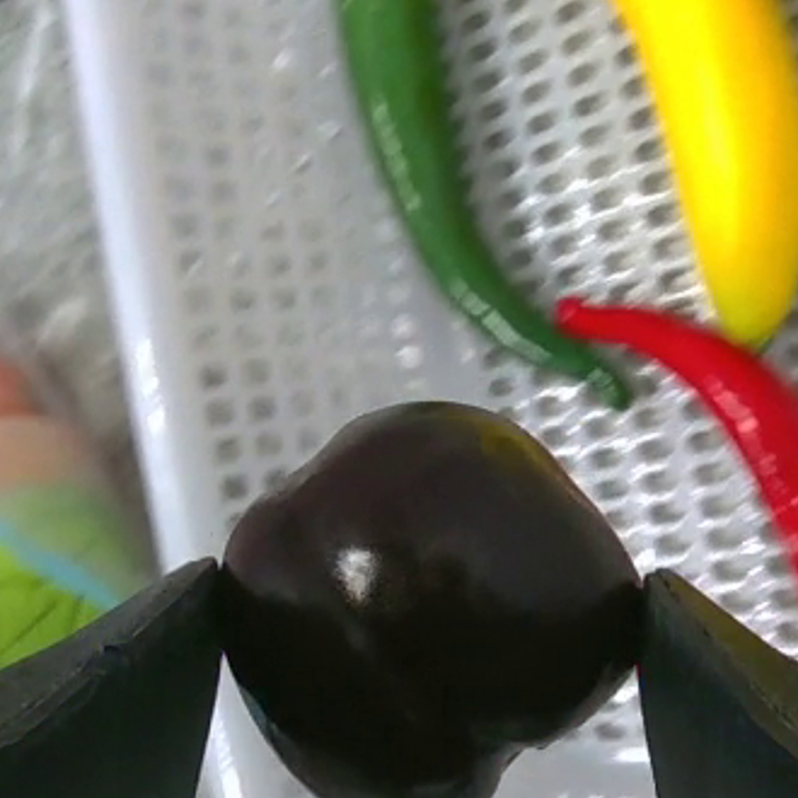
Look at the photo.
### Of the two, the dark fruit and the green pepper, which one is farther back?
It's the green pepper.

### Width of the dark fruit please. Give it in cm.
It measures about 5.7 cm.

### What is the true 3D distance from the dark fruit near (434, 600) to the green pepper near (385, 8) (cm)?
It's about 21.8 cm.

